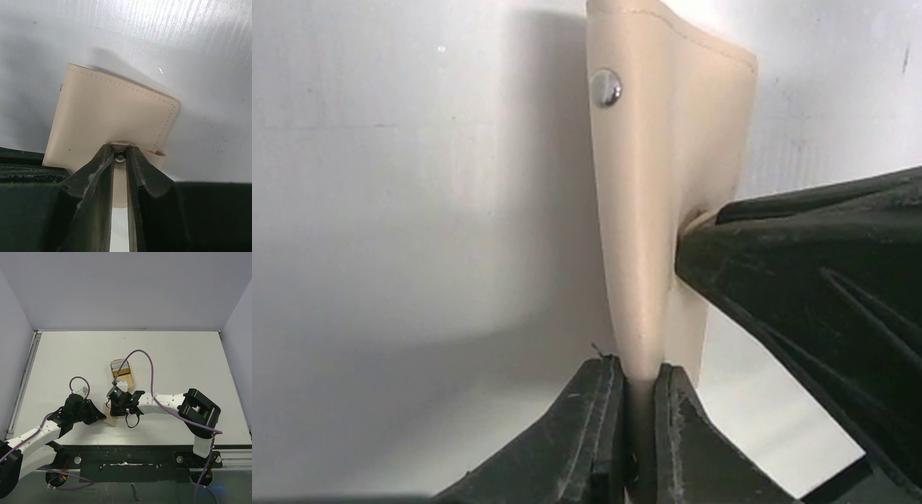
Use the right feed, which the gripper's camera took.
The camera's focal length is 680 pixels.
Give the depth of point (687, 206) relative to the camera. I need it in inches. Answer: 6.5 in.
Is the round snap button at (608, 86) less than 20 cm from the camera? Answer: Yes.
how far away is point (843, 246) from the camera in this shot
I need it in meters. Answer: 0.130 m.
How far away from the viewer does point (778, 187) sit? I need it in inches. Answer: 8.4 in.
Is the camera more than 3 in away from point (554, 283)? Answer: Yes.
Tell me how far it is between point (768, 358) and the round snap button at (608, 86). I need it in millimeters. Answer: 143 mm.
